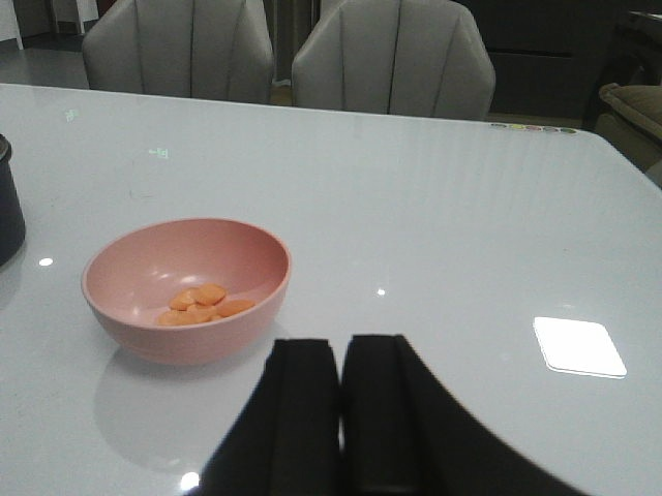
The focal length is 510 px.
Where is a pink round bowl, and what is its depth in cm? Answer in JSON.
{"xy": [186, 286], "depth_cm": 39.2}
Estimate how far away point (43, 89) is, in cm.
91.0
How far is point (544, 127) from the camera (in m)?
0.861
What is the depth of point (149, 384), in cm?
32.5
